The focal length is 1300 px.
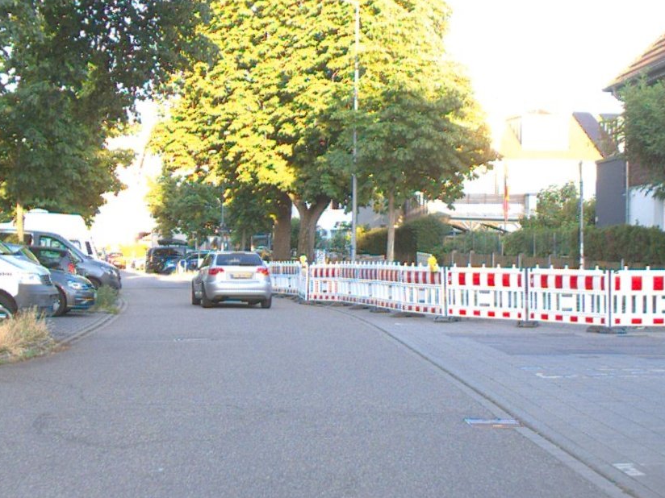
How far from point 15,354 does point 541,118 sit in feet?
179

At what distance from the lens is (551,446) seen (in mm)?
10555

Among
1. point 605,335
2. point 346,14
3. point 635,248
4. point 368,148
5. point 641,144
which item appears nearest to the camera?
point 605,335

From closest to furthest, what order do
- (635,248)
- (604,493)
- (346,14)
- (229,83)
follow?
(604,493) → (635,248) → (346,14) → (229,83)

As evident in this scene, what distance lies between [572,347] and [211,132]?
122 ft

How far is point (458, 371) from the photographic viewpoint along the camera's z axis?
54.8 ft

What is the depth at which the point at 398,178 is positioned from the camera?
3690 centimetres

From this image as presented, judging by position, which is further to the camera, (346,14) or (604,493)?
(346,14)

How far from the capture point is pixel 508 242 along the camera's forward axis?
51.2 metres

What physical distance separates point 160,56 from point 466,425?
10.9 m

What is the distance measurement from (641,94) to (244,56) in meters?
25.1

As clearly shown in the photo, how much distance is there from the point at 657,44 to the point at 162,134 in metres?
22.4

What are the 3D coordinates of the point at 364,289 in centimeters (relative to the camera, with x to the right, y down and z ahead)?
(82, 100, 3344)

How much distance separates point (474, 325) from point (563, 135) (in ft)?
148

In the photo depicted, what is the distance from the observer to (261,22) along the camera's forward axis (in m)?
51.7

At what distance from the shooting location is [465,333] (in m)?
24.3

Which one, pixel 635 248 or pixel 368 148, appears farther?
pixel 368 148

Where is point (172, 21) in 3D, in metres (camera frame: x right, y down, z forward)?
(-2.48, -3.37, 20.11)

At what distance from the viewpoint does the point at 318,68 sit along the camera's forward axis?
162ft

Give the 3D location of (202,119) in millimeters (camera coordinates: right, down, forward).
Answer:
(-5327, -5084, 53320)

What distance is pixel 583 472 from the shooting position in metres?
9.29

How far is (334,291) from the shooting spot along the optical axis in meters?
36.5

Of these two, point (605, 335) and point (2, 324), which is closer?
point (2, 324)
